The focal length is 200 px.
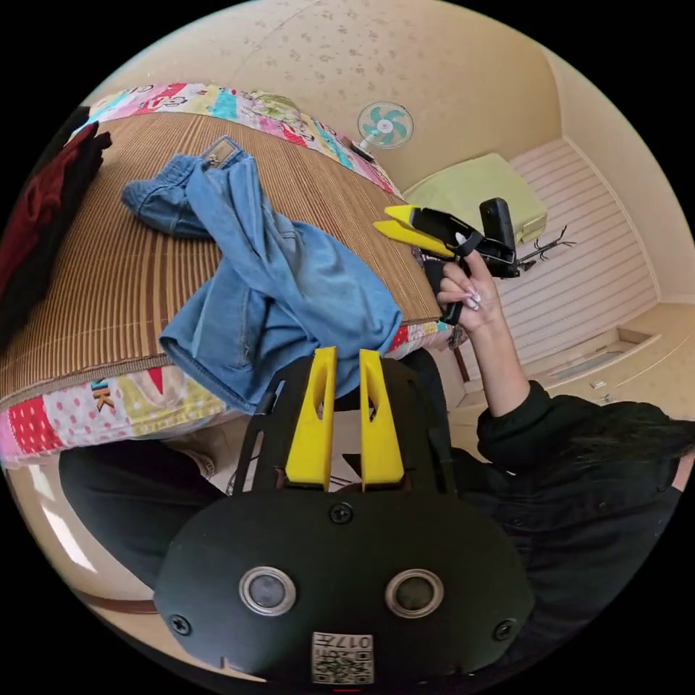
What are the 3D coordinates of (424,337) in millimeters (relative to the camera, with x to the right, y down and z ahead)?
(256, -58, 673)

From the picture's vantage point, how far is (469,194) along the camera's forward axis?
1303 millimetres

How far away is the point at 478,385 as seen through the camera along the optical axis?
1.96m

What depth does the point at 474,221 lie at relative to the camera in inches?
53.69

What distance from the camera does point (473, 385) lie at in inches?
78.97

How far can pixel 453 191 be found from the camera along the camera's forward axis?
1370mm

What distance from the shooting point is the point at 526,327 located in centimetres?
156.3

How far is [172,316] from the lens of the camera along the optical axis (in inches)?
7.82

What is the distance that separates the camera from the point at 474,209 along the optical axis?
52.24 inches

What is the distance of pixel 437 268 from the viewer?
76.8 centimetres
